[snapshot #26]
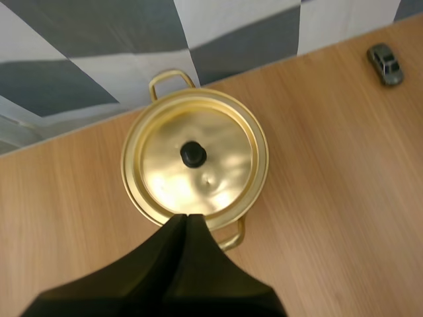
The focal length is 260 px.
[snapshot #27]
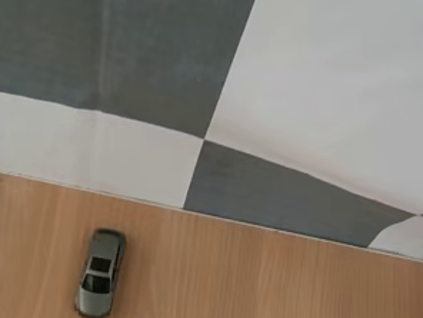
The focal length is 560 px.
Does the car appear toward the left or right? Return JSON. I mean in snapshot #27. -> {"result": "left"}
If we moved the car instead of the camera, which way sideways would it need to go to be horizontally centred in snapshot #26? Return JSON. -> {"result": "left"}
